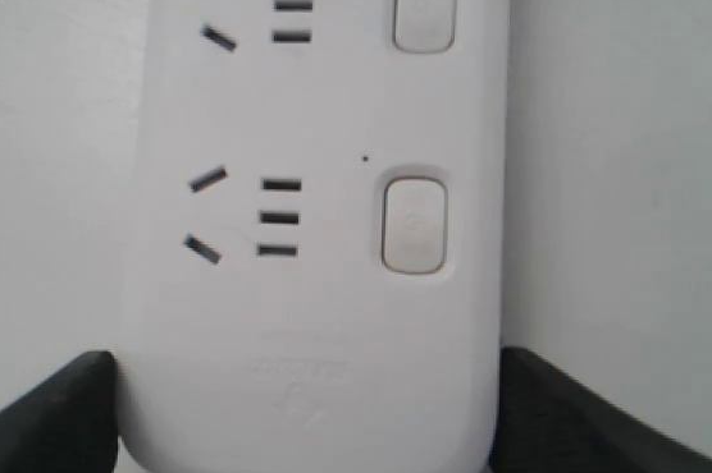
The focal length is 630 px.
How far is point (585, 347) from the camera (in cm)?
13.4
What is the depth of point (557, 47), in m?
0.143
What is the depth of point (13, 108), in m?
0.153
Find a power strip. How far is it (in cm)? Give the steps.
Pixel: (309, 348)
Opposite edges: (133, 231), (499, 242)
Span in the image = √((499 - 133)² + (242 - 231)²) = 366 px
True span ≈ 6.8 cm
Distance from the camera = focal length × true span / span in the image = 630 × 6.8 / 366 = 11.7 cm
